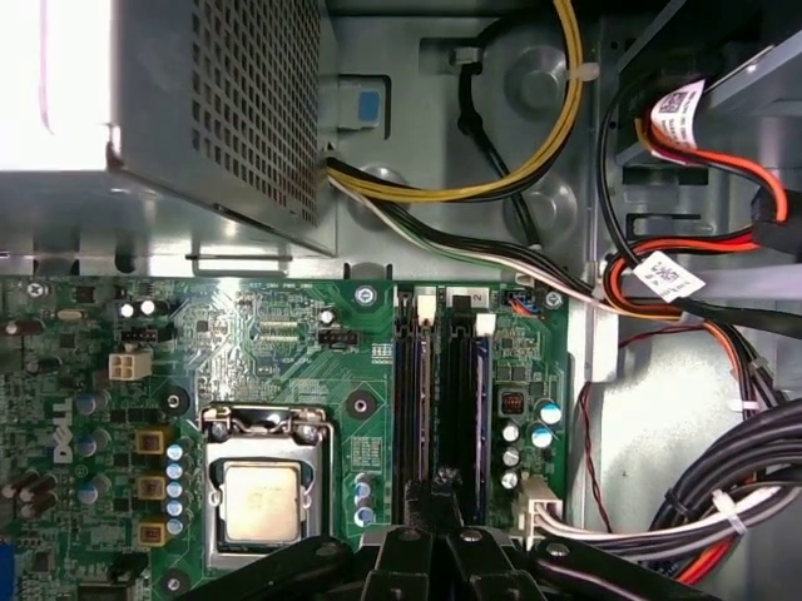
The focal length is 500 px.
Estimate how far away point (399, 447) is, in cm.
19.2
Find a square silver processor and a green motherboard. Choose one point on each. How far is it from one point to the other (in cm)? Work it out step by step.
Square silver processor: pixel (260, 507), depth ≈ 19.2 cm
Green motherboard: pixel (198, 425), depth ≈ 19.6 cm
Difference in the image plane ≈ 4.0 cm
Depth difference = 19.6 − 19.2 = 0.4 cm
Straight-line distance = √(difference in the image plane² + depth difference²) = √(4.0² + 0.4²) = 4.0 cm
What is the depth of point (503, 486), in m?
0.185
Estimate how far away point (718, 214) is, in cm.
19.4
